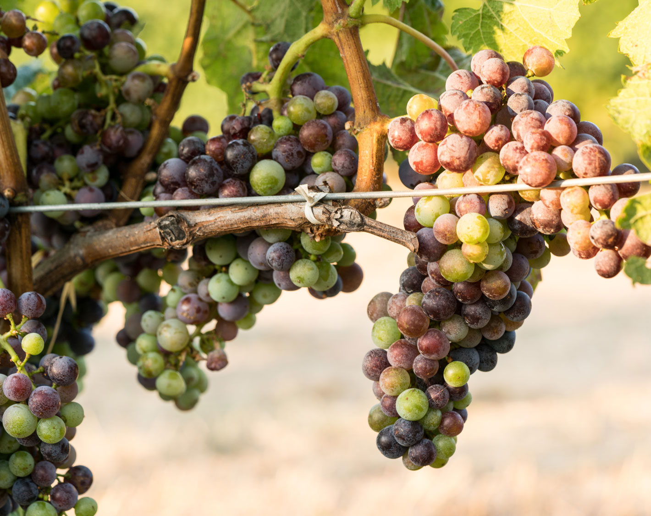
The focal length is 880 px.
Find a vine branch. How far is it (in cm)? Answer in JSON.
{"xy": [201, 231], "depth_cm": 39.5}
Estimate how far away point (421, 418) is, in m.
0.367
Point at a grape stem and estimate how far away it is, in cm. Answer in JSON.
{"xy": [411, 32], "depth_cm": 39.5}
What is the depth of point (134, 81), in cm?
45.5
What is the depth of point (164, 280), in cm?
51.6
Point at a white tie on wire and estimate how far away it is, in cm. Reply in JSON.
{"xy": [310, 201], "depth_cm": 36.9}
